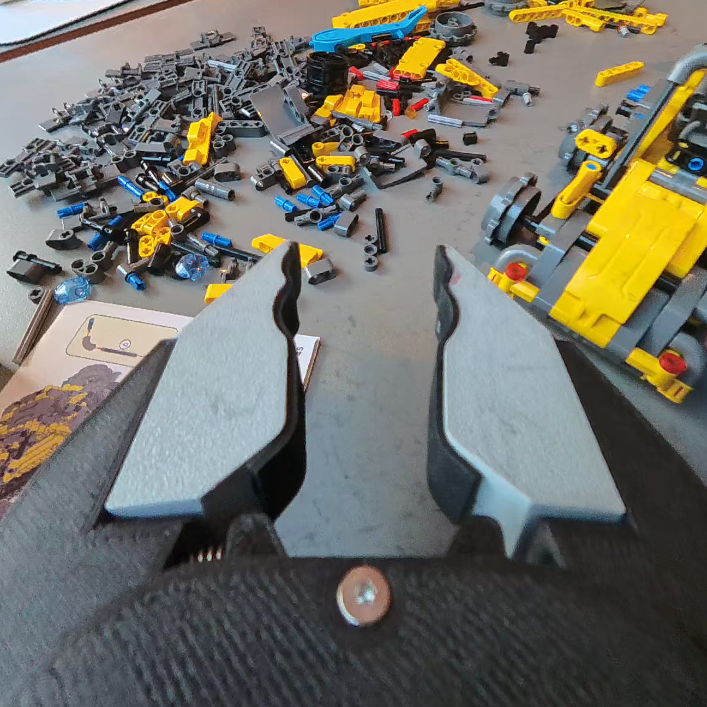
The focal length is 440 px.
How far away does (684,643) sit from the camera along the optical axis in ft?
0.174

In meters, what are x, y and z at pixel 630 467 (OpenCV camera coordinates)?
(0.043, 0.016, 0.070)

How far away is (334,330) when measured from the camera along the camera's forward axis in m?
0.205

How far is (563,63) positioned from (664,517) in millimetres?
372

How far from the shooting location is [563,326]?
0.188 meters

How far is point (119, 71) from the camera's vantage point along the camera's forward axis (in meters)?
0.309

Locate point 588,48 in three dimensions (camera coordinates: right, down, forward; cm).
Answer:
(19.3, -25.2, 31.6)

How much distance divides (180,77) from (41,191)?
5.54 inches

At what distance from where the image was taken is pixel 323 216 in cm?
23.2

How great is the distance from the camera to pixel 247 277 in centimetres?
11.1

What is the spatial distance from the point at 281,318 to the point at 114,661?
0.211 feet

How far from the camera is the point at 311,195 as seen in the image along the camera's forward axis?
0.248 m

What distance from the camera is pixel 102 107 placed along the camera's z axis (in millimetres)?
280

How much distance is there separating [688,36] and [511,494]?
1.509 ft

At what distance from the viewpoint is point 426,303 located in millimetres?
209

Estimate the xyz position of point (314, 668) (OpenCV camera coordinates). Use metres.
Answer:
(-0.004, 0.031, 0.050)

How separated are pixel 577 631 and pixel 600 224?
0.166 metres
